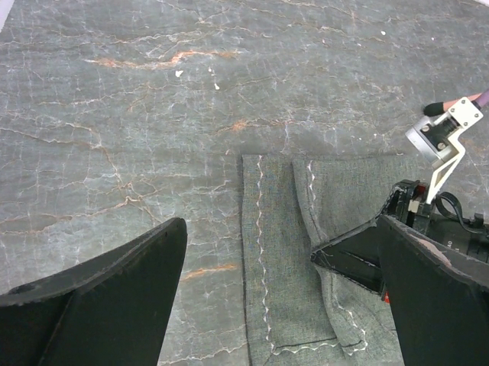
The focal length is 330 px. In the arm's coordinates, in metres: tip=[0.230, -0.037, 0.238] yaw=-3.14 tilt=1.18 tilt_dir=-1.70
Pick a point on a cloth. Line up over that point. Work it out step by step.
Cloth: at (320, 323)
Where the gripper would land: (219, 256)
Gap right in the image ≈ 0.119 m
Gap up in the image ≈ -0.075 m
Image right, in the arm's axes = (cos(yaw), sin(yaw)) = (cos(-3.14), sin(-3.14)) = (-1.000, -0.002)
Image up, in the arm's axes = (-sin(yaw), cos(yaw)) = (0.002, -1.000)
Move = gap right * image right + gap up * image up = 0.119 * (-1.000, -0.002) + (-0.075) * (0.002, -1.000) = (-0.119, 0.075) m
Target = tip + move = (0.230, -0.037) + (-0.119, 0.075) = (0.111, 0.038) m
Distance to move = sqrt((-0.119)^2 + 0.075^2) = 0.141 m
Lined up before moving (within 0.02 m)? 0.141 >= 0.02, so no
